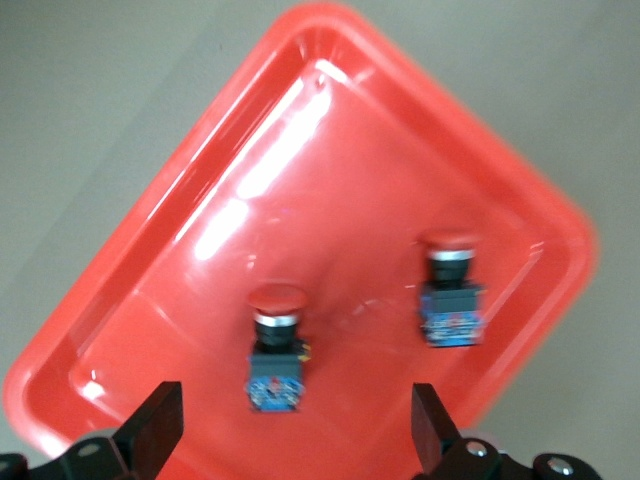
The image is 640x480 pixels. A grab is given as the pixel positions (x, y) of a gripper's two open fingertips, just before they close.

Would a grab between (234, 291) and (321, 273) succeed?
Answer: No

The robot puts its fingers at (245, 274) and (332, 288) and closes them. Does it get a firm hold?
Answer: No

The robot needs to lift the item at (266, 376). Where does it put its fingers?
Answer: [[235, 347], [323, 343]]

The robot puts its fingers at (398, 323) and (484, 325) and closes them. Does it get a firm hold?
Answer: Yes

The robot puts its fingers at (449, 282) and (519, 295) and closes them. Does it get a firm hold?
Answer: No

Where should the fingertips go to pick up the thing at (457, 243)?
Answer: [[406, 285], [484, 290]]

